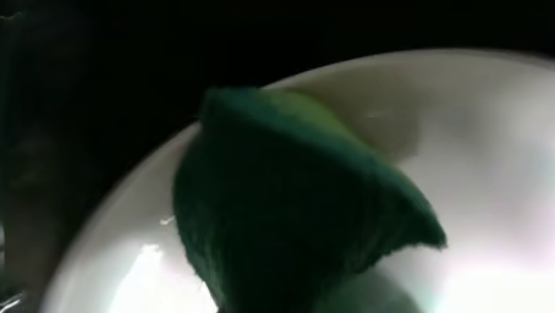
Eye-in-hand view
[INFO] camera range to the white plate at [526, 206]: 10.6 cm.
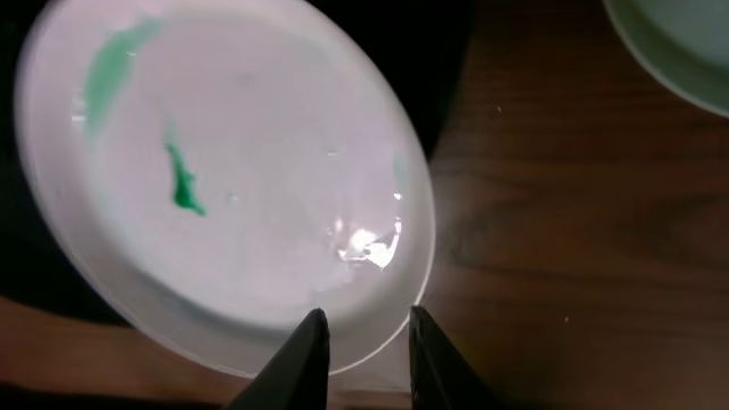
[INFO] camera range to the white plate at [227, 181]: 17.9 cm.
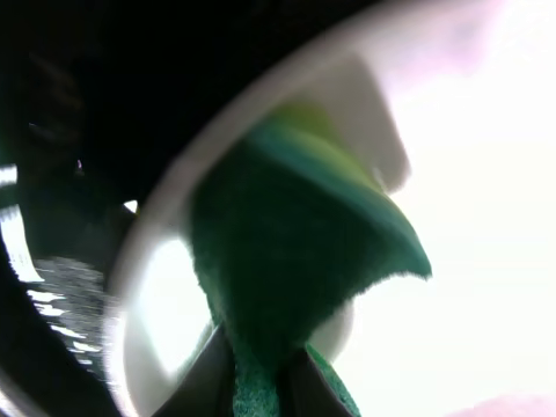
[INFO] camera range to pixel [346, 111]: 9.3 cm.
